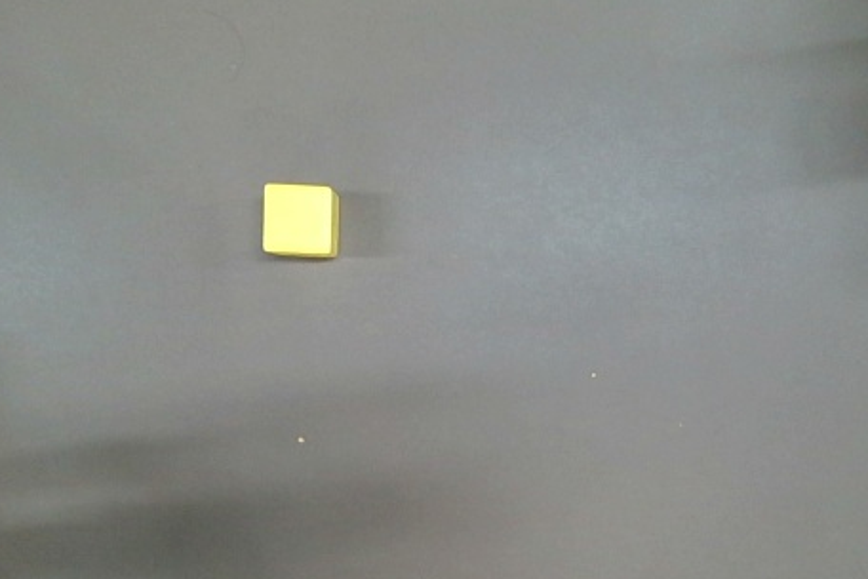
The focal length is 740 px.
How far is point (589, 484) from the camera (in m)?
0.611
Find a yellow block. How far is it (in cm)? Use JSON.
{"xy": [297, 210], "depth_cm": 53.9}
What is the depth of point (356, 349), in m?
0.602
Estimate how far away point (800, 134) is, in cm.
57.0
